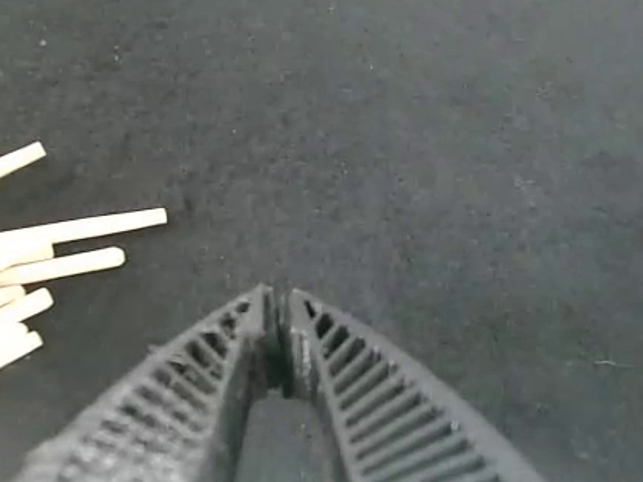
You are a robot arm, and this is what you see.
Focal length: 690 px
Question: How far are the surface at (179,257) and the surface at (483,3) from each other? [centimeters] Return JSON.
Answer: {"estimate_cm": 13.9}

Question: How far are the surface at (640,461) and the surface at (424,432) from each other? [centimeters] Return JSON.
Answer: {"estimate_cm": 10.8}

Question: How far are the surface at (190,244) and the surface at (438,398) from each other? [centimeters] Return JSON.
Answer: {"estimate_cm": 12.3}

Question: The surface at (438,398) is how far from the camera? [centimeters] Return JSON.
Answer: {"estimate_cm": 10.2}

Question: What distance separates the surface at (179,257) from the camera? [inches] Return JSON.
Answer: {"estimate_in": 8.2}

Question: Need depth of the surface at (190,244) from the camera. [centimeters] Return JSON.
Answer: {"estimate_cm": 20.9}

